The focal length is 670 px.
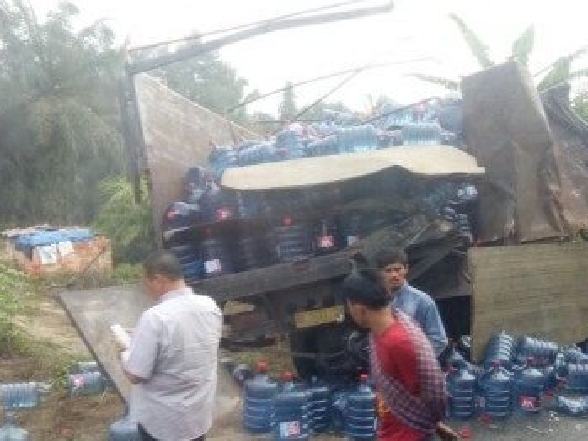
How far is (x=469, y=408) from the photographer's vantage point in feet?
19.3

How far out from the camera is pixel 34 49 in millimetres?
31634

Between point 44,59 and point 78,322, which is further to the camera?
point 44,59

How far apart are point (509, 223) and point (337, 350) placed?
2254mm

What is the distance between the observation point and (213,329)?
11.7 feet

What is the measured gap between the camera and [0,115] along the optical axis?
3102cm

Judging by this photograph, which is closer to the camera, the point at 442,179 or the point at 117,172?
the point at 442,179

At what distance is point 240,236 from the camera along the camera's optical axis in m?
6.59

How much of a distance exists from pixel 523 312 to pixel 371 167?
8.48ft

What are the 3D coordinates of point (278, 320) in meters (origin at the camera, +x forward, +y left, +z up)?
(6.57, 0.14, -0.98)

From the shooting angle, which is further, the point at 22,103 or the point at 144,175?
the point at 22,103

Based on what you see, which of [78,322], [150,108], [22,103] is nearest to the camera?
[78,322]

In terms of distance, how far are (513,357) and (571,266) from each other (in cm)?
153

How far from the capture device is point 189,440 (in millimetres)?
3409

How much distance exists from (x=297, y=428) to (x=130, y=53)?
12.8 feet

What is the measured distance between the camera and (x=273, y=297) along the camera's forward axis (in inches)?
259

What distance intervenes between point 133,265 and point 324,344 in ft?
32.3

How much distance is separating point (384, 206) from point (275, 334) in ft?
5.40

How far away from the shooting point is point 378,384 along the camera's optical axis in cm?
305

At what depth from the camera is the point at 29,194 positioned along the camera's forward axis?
31.6m

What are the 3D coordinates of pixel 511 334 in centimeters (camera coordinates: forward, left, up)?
(686, -227, -119)

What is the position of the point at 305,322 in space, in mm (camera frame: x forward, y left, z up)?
(6342, -119, -963)

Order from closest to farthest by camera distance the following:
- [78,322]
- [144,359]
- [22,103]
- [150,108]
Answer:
[144,359] → [78,322] → [150,108] → [22,103]
